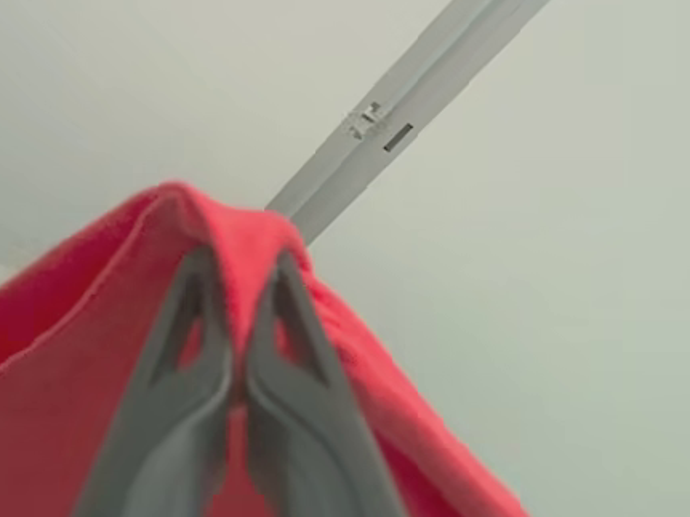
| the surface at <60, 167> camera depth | 0.605 m |
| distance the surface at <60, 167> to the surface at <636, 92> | 0.464 m |
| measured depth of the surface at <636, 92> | 0.658 m |
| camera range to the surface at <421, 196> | 0.688 m |
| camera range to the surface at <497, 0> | 0.584 m |
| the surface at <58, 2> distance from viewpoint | 0.528 m |
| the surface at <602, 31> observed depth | 0.622 m |
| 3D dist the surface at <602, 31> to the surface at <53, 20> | 0.411 m |
